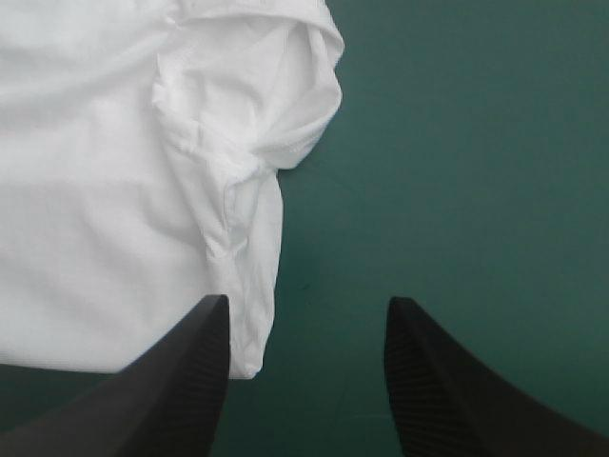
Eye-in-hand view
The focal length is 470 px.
how much to nudge the hand left or right for the T-shirt at x=238, y=286

42 millimeters to the left.

Looking down the gripper's axis, how far ahead of the tips is the T-shirt at x=238, y=286?

153 millimeters.

